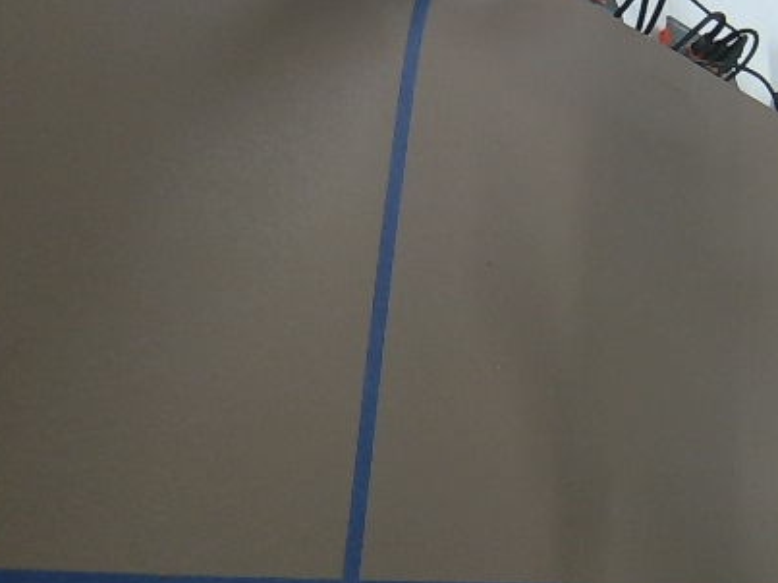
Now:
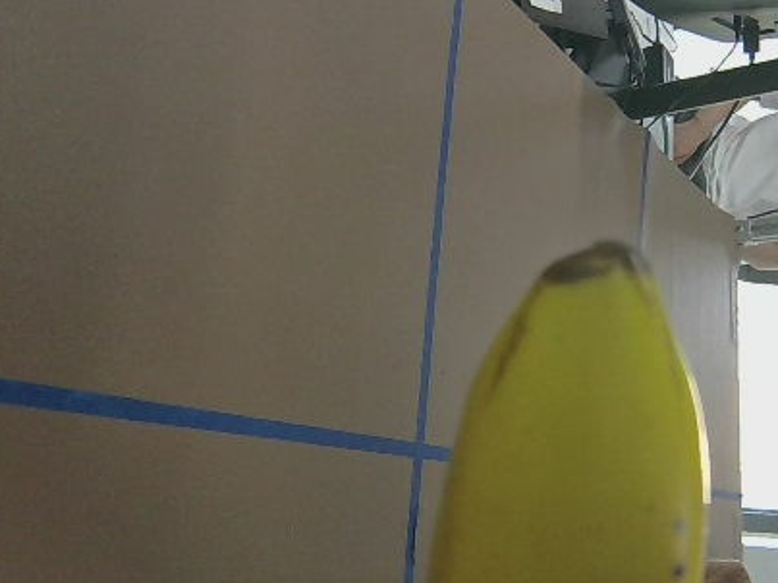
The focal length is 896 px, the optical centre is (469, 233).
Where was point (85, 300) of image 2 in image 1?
[528, 511]
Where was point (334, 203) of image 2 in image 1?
[699, 386]
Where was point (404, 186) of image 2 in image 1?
[755, 355]
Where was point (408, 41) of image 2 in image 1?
[747, 220]
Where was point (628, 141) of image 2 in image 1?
out of view
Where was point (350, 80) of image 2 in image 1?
[702, 272]
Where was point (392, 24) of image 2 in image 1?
[732, 209]
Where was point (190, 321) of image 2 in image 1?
[599, 514]
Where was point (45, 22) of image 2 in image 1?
[485, 300]
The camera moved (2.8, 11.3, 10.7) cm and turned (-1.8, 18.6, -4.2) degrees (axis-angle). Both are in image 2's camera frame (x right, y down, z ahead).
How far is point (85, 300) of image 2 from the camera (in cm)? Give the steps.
Same point in image 1: (528, 511)
Lens distortion: small
Without the rotation = (528, 511) rotated by (1.8, -18.6, 4.2) degrees = (212, 482)
Parallax in y = 482 - 300 = 182 px
Pixels from centre = 482 - 233 = 249 px
Depth = (focal length × move down - pixels from centre × move ahead) / parallax = (896 × 11.3 - 249 × 10.7) / 182 = (10124.8 - 2664.3) / 182 = 7460.5 / 182 = 41.0 cm
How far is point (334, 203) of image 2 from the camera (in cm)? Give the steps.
Same point in image 1: (699, 386)
Lens distortion: small
Without the rotation = (699, 386) rotated by (1.8, -18.6, 4.2) degrees = (393, 359)
Parallax in y = 359 - 203 = 156 px
Pixels from centre = 359 - 233 = 126 px
Depth = (focal length × move down - pixels from centre × move ahead) / parallax = (896 × 11.3 - 126 × 10.7) / 156 = (10124.8 - 1348.2) / 156 = 8776.6 / 156 = 56.3 cm
